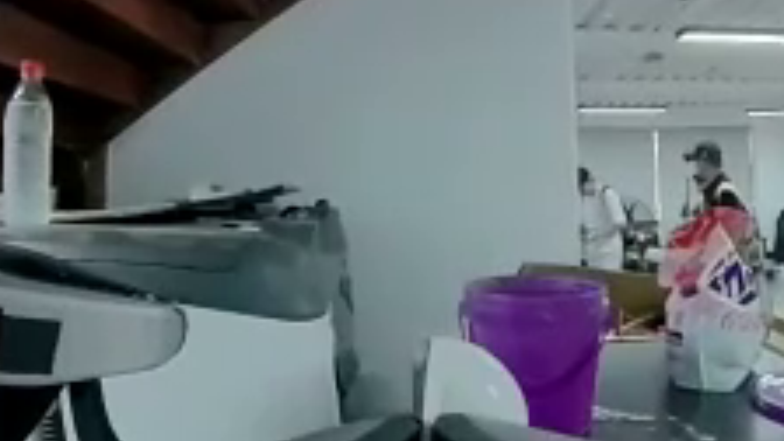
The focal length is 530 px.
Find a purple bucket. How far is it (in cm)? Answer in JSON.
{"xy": [540, 327], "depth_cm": 51.4}
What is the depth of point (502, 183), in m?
1.840
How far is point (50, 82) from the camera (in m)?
1.334
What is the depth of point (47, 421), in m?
0.473
